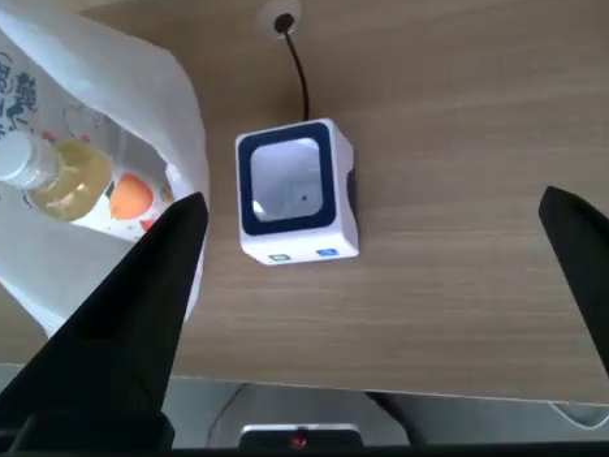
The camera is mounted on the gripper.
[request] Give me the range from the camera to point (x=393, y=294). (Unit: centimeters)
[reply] 36.6 cm
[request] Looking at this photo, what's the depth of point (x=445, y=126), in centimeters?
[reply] 39.0 cm
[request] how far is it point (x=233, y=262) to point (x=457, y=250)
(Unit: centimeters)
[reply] 21.5 cm
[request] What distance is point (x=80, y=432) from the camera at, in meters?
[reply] 0.063 m
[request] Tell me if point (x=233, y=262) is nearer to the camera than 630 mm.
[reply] Yes
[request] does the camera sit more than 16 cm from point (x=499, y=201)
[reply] Yes
